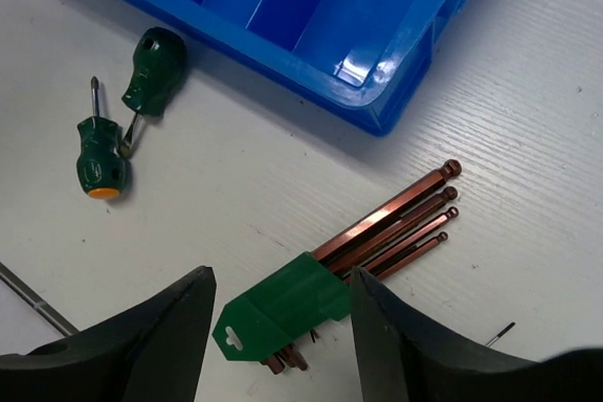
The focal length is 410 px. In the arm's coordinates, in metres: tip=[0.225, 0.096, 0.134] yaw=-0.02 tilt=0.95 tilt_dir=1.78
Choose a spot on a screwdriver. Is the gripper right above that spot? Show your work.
Screwdriver: at (159, 57)
Going straight down, the gripper lands at: (344, 263)
Gap right in the picture ≈ -0.125 m
Gap up in the picture ≈ 0.140 m
Picture right, in the arm's axes = (cos(yaw), sin(yaw)) = (cos(-0.02), sin(-0.02)) = (1.000, -0.020)
Picture up, in the arm's axes = (-sin(yaw), cos(yaw)) = (0.020, 1.000)
Move = gap right × picture right + gap up × picture up = -0.125 × (1.000, -0.020) + 0.140 × (0.020, 1.000) = (-0.122, 0.143) m
Goal = tip + move = (0.225, 0.096) + (-0.122, 0.143) = (0.103, 0.239) m
Length of the move = √((-0.122)² + 0.143²) = 0.188 m
Lined up (within 0.02 m)? 0.188 ≥ 0.02, so no
